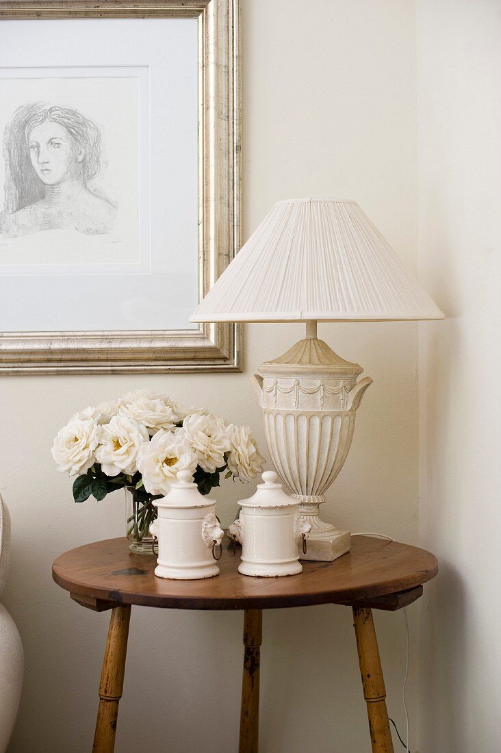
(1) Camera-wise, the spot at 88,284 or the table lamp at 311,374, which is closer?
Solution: table lamp at 311,374
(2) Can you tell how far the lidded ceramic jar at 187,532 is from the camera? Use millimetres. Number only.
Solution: 1605
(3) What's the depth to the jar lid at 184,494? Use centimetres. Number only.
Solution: 161.7
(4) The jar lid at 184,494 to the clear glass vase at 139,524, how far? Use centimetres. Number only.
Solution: 21.6
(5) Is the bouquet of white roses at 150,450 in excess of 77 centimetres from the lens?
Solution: Yep
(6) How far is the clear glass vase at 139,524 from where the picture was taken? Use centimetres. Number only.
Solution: 180.3
